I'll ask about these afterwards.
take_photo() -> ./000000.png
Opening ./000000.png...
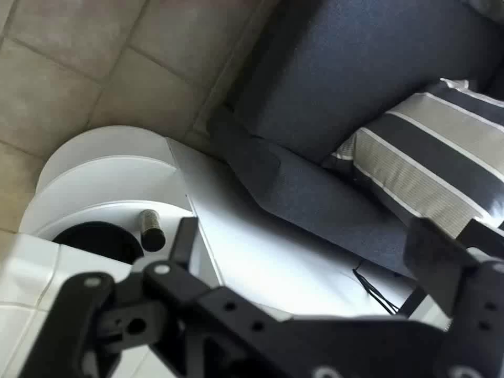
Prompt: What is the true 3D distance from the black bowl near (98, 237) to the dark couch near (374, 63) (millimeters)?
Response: Approx. 768 millimetres

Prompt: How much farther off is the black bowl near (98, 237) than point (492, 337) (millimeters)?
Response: Approx. 627 millimetres

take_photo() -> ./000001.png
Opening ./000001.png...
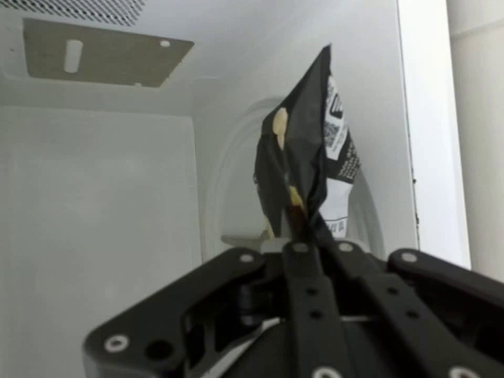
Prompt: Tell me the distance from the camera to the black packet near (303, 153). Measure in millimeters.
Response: Approx. 143 millimetres

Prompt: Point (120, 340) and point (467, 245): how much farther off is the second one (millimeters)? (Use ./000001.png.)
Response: Approx. 154 millimetres

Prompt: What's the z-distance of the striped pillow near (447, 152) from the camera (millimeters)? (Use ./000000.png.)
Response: Approx. 886 millimetres

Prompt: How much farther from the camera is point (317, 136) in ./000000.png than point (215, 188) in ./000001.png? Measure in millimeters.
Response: 536 millimetres

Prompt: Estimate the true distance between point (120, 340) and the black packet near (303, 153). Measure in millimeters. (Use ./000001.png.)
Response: Approx. 89 millimetres

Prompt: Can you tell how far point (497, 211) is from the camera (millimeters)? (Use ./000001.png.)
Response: Approx. 241 millimetres

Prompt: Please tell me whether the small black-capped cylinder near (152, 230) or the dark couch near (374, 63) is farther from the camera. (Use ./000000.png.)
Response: The dark couch

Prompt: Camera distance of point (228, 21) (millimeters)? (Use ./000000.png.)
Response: Approx. 1230 millimetres

